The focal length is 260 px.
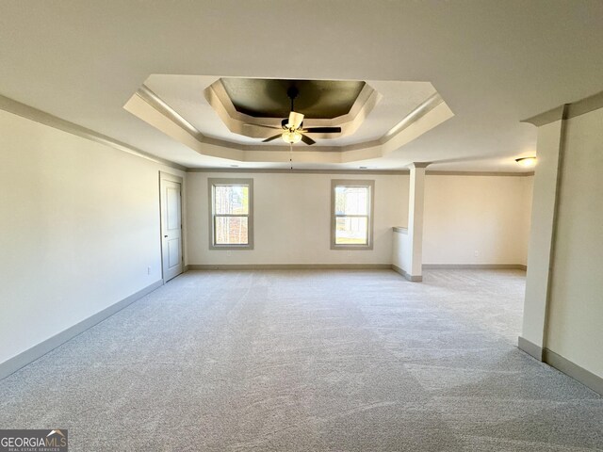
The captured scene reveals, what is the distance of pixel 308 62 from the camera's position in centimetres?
172

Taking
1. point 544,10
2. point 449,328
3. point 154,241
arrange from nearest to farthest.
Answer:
point 544,10, point 449,328, point 154,241

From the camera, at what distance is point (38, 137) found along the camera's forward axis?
2.53 meters

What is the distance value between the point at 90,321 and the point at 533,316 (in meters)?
4.97

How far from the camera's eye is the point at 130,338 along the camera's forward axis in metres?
2.95

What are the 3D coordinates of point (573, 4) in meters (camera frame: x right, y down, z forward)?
(1.22, -1.00, 1.18)

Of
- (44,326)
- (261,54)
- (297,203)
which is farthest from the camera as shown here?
(297,203)

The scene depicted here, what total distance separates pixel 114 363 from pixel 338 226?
4981 millimetres

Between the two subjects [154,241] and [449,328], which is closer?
[449,328]

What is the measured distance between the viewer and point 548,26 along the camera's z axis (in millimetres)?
1331

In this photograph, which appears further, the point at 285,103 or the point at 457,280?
the point at 457,280

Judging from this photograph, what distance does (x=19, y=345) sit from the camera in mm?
2359

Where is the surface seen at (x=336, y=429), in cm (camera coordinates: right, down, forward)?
(23, 135, 174)

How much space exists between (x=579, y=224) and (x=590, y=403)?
141 centimetres

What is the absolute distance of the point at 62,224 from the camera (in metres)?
2.83

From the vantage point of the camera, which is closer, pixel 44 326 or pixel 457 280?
pixel 44 326

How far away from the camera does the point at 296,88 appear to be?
3070 millimetres

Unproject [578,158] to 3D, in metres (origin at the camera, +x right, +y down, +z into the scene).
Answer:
(2.44, -0.59, 2.32)

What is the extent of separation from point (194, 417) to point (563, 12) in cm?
312

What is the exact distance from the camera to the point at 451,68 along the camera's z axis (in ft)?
5.74

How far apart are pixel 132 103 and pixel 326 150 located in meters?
3.48

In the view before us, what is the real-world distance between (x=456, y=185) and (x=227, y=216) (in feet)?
18.4

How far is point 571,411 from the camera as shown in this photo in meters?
1.91
